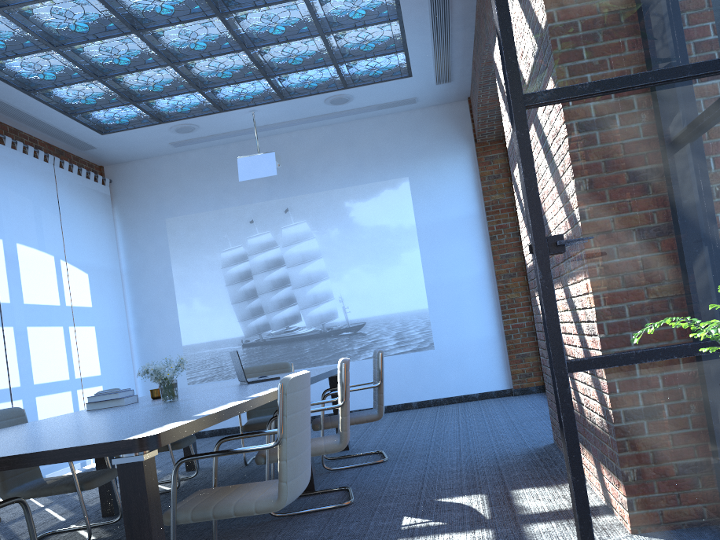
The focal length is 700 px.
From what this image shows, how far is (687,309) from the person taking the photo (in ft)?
6.81

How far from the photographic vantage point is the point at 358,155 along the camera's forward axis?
9601 millimetres

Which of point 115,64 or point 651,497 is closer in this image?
point 651,497

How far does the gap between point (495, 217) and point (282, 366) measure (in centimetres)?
370

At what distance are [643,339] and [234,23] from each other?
5.37m

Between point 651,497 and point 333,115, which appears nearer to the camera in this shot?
point 651,497

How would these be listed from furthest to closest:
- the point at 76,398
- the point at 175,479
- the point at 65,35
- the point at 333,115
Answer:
the point at 333,115
the point at 76,398
the point at 65,35
the point at 175,479

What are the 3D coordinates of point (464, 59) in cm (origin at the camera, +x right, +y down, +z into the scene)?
(119, -239, 801)

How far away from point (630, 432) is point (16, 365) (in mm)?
6756

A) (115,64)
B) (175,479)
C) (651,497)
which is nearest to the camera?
(651,497)

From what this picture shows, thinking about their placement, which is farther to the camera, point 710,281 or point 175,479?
point 175,479

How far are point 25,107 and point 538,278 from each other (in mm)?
7064

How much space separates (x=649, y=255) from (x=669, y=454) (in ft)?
1.98

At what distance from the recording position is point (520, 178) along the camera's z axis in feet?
7.19

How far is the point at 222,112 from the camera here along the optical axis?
28.3 ft

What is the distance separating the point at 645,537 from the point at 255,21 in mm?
5654

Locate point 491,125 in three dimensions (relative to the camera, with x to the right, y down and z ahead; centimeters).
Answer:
(167, -182, 887)

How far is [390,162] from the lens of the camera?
9.53m

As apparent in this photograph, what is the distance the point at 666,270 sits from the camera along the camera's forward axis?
82.4 inches

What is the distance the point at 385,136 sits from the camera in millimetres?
9565

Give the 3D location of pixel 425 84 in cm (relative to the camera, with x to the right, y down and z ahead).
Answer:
(81, -227, 864)

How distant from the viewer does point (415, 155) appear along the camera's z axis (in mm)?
9493

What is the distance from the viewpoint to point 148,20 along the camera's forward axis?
614 centimetres
